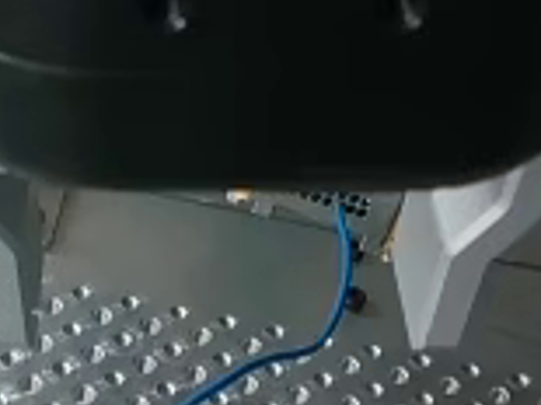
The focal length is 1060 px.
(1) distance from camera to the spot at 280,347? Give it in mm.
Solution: It's about 421 millimetres away.
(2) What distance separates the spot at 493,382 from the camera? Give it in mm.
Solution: It's 434 millimetres away.
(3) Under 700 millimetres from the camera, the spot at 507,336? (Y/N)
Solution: Y.
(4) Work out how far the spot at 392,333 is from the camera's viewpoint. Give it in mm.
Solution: Estimated at 441 millimetres.
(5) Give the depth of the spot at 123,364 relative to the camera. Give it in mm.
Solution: It's 397 millimetres away.
